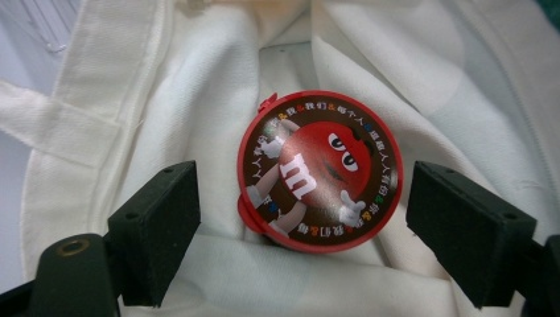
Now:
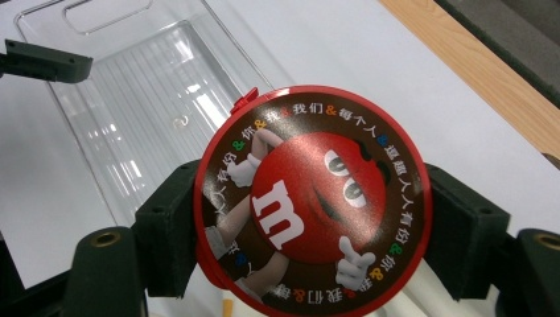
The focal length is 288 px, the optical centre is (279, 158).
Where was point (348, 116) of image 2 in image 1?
moved
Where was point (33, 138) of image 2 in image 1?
out of view
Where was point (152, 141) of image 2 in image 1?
out of view
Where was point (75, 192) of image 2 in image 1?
out of view
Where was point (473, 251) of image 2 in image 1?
on the gripper
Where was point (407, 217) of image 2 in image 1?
moved
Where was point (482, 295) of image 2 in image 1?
on the gripper
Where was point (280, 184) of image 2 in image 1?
moved
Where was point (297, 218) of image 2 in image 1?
moved
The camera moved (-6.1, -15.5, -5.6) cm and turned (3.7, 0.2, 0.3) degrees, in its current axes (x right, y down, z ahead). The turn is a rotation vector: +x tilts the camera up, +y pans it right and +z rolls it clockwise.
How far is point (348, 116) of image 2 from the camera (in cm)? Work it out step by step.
Match in image 1: it moved, so can't triangulate
Depth ≈ 7.1 cm
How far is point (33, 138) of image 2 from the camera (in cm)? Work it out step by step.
Match in image 1: out of view, so can't triangulate
Depth ≈ 29.4 cm
